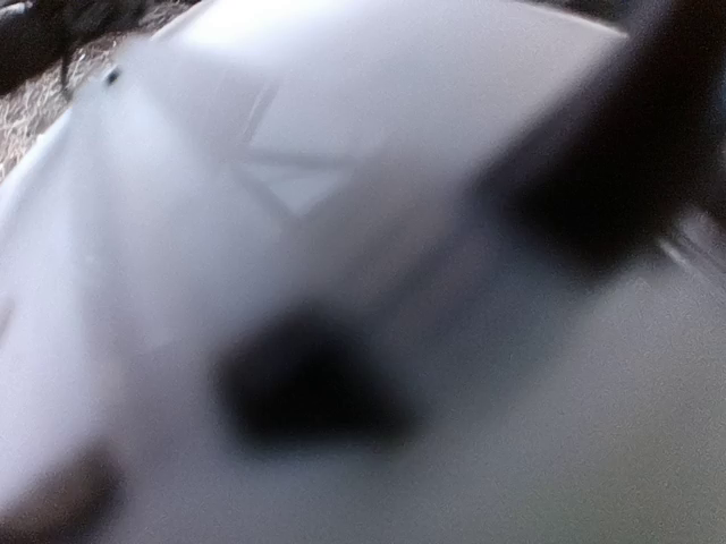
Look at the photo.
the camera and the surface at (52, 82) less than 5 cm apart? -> No.
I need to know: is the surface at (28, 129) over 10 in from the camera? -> No.
